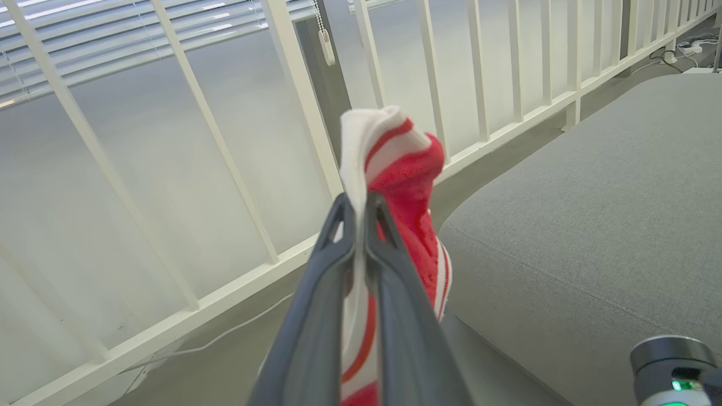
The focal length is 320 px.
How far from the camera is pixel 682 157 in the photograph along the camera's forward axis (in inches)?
21.47

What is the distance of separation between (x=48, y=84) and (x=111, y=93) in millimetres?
134

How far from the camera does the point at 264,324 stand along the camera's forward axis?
859 millimetres

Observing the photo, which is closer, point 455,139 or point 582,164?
point 582,164

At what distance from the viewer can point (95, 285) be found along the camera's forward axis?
0.756 m

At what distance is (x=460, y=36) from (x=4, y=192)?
1.228 meters

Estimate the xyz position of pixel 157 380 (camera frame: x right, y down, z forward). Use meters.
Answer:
(-0.506, 0.443, 0.776)

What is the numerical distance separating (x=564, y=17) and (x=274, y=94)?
44.73 inches

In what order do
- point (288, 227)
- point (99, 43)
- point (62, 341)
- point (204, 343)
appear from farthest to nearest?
point (288, 227) → point (204, 343) → point (62, 341) → point (99, 43)

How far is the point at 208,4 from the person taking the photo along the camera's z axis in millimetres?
614

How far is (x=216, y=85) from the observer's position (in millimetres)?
739

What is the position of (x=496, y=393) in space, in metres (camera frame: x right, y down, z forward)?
(0.269, 0.378, 0.652)

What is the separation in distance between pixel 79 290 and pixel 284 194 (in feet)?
1.839

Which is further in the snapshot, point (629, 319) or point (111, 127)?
point (111, 127)

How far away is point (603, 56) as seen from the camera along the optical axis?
1371 millimetres

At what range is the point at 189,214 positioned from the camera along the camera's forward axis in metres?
0.839

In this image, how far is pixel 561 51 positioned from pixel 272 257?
1310 millimetres

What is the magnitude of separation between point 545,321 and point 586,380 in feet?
0.294

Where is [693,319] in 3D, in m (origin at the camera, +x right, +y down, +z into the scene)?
(0.381, 0.134, 0.365)

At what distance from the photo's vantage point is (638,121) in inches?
26.85

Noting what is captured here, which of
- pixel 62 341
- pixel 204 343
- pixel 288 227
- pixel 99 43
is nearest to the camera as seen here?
pixel 99 43

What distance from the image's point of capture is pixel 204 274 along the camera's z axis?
2.995 feet

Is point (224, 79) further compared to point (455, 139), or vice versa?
point (455, 139)
